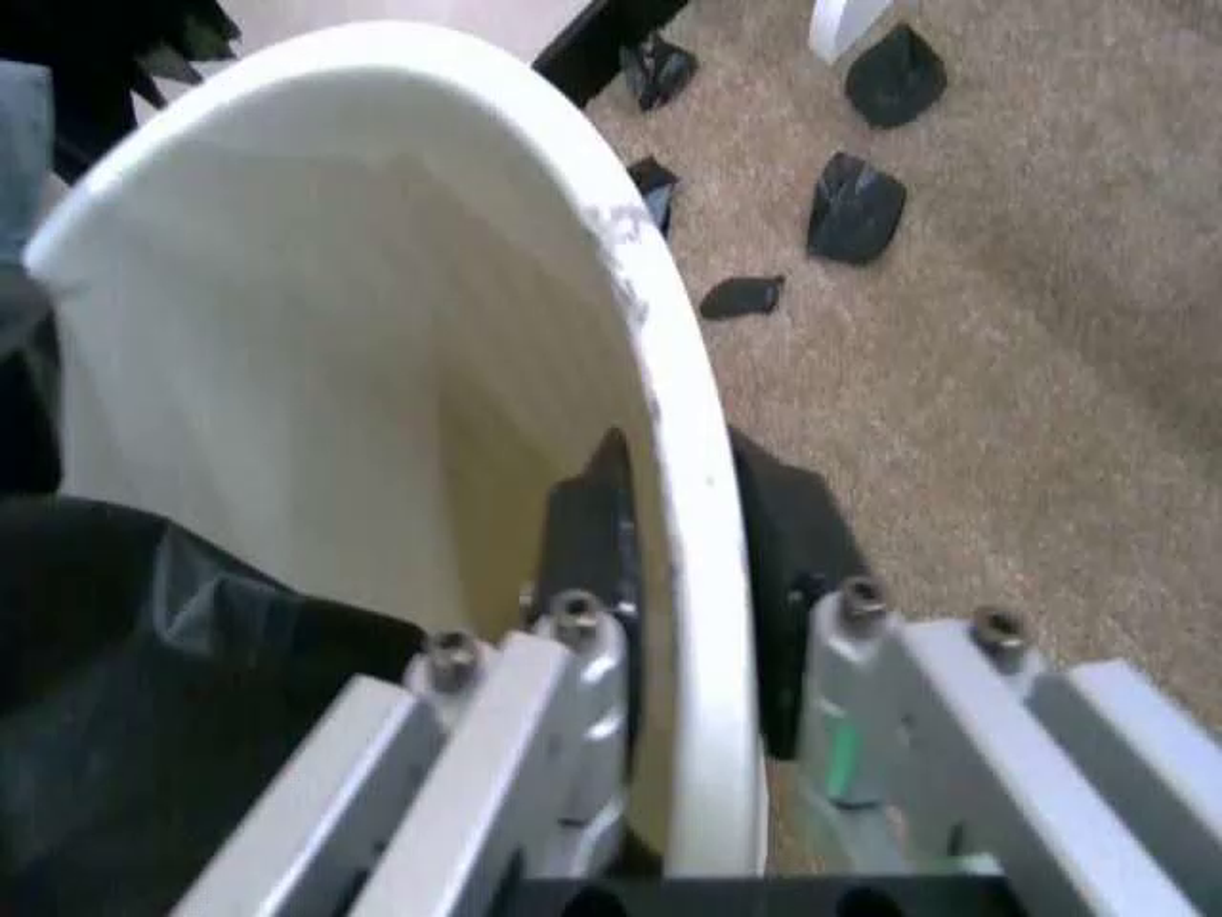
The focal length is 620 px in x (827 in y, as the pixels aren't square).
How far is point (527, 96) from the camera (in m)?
0.119
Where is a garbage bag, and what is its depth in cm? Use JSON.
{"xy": [860, 199], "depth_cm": 39.7}
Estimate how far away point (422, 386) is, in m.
0.192
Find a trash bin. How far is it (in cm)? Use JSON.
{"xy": [367, 291], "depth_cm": 17.4}
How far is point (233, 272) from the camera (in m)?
0.172
